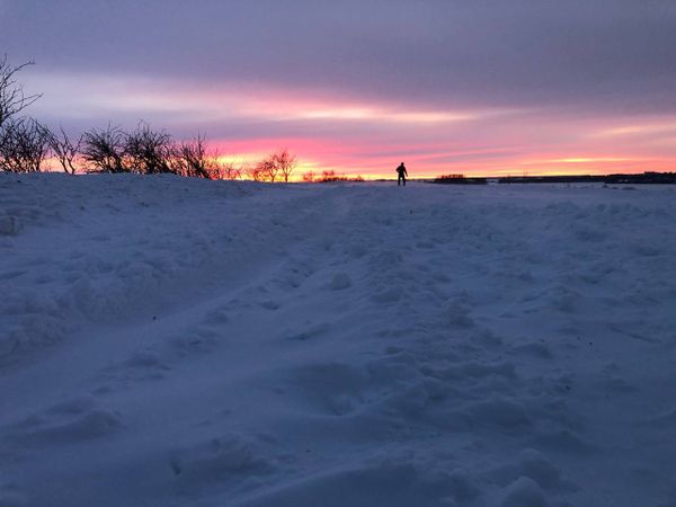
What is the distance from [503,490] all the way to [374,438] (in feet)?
2.91

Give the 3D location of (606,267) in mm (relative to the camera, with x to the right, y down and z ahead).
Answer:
(4318, 226, 7336)

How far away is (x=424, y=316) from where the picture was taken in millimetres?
5215

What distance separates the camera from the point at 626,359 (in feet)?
14.7

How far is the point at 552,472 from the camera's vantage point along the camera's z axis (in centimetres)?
283

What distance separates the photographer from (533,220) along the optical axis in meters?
11.8

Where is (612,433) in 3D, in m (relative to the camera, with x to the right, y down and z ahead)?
(2.03, 1.33, 3.38)

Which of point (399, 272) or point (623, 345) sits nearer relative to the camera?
point (623, 345)

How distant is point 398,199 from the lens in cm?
2022

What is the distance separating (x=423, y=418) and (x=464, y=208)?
41.1ft

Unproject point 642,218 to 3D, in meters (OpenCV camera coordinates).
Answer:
(7.13, -0.83, 10.69)

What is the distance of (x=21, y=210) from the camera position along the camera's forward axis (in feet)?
35.1

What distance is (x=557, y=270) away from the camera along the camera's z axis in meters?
7.36

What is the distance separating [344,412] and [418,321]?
1.73 meters

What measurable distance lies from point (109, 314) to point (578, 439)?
528 cm

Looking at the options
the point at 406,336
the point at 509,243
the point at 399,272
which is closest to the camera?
the point at 406,336

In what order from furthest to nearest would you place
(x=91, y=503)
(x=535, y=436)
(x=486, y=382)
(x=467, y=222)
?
(x=467, y=222)
(x=486, y=382)
(x=535, y=436)
(x=91, y=503)

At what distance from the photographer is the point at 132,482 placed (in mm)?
2748

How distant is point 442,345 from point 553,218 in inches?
332

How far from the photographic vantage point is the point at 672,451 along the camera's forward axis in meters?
3.16

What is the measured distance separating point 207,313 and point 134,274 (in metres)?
1.89

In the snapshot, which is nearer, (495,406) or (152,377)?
(495,406)

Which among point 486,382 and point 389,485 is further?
point 486,382
